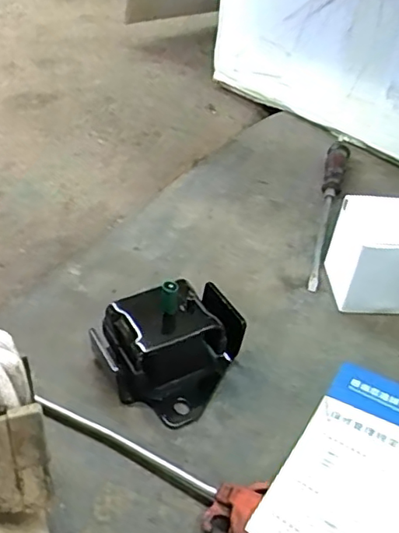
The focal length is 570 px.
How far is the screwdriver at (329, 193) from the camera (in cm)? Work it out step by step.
Edges: (340, 141), (308, 290)
Actual size parallel to the image plane ≈ 16.1 cm
Size in pixels = √((340 − 308)² + (290 − 141)²) = 152 px
Depth = focal length × actual size / size in pixels = 570 × 16.1 / 152 = 60.4 cm
